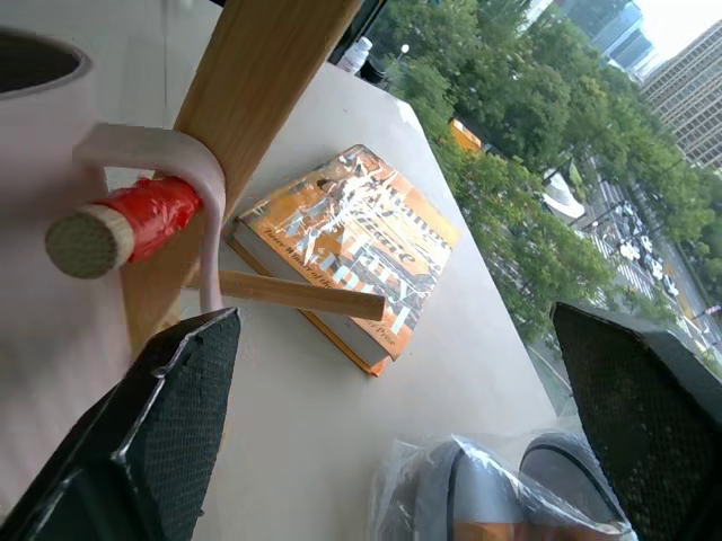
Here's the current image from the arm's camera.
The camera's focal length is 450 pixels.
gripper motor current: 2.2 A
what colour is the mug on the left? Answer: it's a pale pinkish white.
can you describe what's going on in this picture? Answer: a gripper is reaching toward a wooden stand with pegs, and a mug is hanging by its handle on one of them. a thick paperback book and something wrapped in clear plastic sit on a white surface nearby. past the edge, there's a view down onto green trees, a street with cars and tall buildings.
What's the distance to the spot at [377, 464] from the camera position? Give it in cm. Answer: 26.4 cm
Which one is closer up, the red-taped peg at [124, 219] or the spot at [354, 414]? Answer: the red-taped peg at [124, 219]
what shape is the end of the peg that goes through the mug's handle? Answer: the end of it is round.
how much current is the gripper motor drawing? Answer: 2.2 amps
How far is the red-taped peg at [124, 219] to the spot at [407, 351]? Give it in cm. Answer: 29.6 cm
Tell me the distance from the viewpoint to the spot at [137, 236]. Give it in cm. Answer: 9.0 cm
